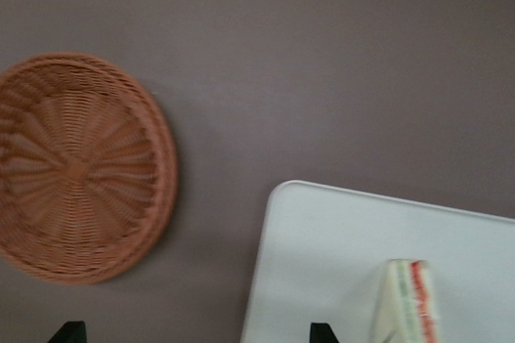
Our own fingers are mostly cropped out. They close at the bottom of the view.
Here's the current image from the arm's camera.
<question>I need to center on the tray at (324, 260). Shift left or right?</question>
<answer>Right.</answer>
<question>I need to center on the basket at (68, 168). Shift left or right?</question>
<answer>Left.</answer>
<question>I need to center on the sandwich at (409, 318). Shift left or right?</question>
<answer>Right.</answer>
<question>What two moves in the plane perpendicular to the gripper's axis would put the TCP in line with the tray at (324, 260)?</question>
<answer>14.3 cm to the right; 7.9 cm down.</answer>
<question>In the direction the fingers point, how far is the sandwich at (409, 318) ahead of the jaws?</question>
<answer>28.9 cm.</answer>
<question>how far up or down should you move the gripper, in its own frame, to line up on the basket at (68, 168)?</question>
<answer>4.3 cm up.</answer>
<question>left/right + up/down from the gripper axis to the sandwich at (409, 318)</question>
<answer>24.0 cm to the right; 13.9 cm down.</answer>
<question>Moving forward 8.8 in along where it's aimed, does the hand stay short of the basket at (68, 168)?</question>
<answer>Yep.</answer>
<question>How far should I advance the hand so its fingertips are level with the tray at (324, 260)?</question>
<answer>33.8 cm.</answer>
